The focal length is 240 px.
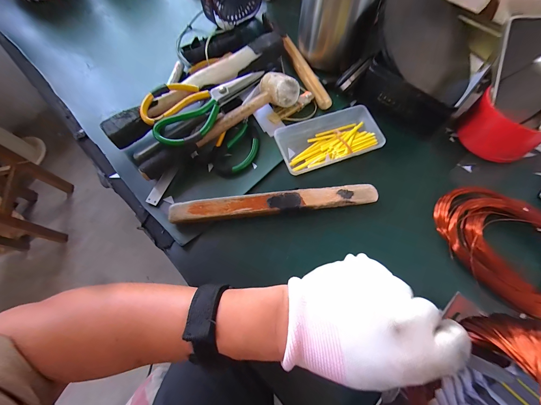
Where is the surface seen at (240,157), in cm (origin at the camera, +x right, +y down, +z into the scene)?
(-4.6, -7.0, 37.7)

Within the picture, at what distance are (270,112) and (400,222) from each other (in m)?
0.259

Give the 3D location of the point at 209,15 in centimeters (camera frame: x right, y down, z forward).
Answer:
(-11.8, -36.3, 47.3)

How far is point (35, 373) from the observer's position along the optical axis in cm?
18.3

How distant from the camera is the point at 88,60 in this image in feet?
1.689

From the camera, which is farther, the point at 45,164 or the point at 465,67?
the point at 45,164

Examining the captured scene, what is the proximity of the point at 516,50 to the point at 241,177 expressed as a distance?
0.546 metres

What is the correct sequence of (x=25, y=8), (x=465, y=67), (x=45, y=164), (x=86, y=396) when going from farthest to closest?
(x=45, y=164) > (x=86, y=396) > (x=25, y=8) > (x=465, y=67)

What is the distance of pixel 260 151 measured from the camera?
0.386 meters

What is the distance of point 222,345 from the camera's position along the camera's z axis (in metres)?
0.194

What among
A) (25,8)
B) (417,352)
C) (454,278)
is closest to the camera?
(417,352)

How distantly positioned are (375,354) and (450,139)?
38.0 centimetres

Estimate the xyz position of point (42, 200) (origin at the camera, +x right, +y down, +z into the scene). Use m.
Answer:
(-1.116, -0.009, 1.197)

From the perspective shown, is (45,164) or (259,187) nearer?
(259,187)

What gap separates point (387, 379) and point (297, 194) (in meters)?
0.221

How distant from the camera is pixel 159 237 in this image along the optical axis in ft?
1.099

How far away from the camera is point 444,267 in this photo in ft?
1.039

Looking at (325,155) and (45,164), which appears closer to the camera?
(325,155)

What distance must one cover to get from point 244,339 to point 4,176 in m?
1.460

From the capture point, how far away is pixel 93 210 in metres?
1.173

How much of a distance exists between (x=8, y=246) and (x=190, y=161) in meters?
1.351

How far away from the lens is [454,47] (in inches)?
16.50

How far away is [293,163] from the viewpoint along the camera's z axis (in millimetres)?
368
